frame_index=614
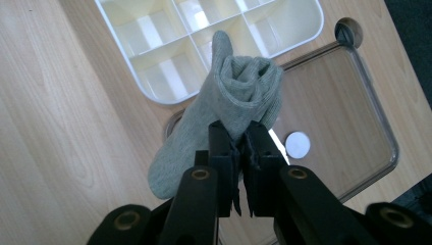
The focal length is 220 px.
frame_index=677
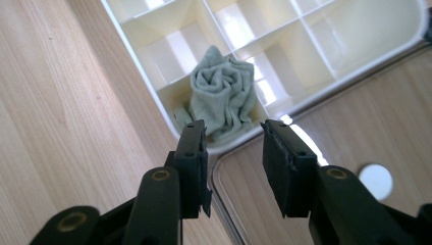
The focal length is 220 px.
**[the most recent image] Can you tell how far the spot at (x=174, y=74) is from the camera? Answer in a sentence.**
Relative to the camera, the spot at (x=174, y=74) sits at a depth of 215 mm.

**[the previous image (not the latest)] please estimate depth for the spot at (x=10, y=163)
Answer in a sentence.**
The image puts the spot at (x=10, y=163) at a depth of 226 mm.

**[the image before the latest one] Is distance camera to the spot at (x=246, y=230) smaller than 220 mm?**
No

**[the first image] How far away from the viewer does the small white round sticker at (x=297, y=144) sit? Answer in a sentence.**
The camera sees the small white round sticker at (x=297, y=144) at a depth of 296 mm.

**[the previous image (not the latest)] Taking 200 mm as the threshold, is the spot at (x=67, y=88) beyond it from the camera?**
Yes

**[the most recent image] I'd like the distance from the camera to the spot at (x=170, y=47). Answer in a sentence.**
From the lens, the spot at (x=170, y=47) is about 216 mm away.

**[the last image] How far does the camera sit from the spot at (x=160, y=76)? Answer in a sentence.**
The image puts the spot at (x=160, y=76) at a depth of 213 mm.

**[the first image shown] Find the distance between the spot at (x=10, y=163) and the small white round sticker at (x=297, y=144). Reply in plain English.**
Straight-line distance, the spot at (x=10, y=163) to the small white round sticker at (x=297, y=144): 327 mm.

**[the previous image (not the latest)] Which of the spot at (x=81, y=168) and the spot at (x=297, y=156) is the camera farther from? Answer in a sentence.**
Of the two, the spot at (x=81, y=168) and the spot at (x=297, y=156), the farther is the spot at (x=297, y=156).

